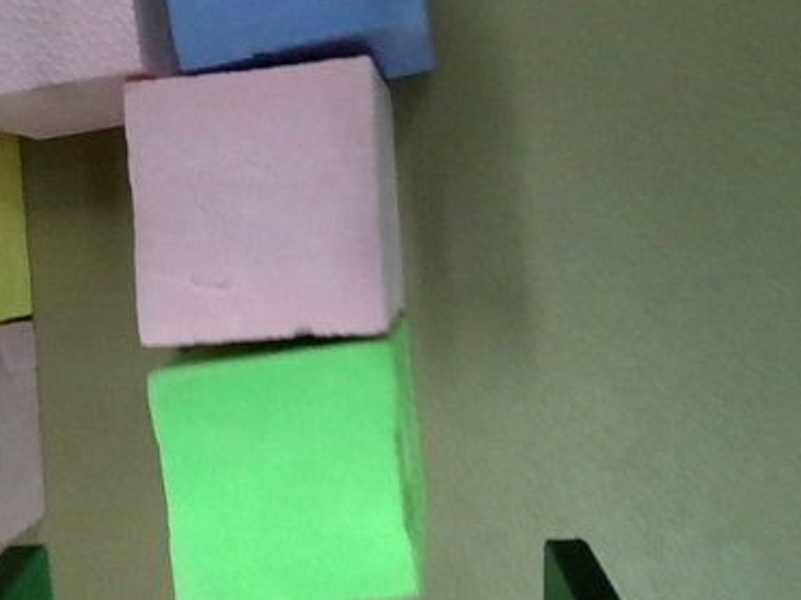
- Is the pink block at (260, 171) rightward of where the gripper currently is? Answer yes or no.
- no
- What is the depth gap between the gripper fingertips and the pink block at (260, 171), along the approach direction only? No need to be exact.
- About 4 cm.
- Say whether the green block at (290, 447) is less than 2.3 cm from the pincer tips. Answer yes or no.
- no
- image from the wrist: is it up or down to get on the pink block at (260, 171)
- Up, toward the pink block at (260, 171).
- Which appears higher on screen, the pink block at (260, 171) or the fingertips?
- The pink block at (260, 171) is higher in the photo.
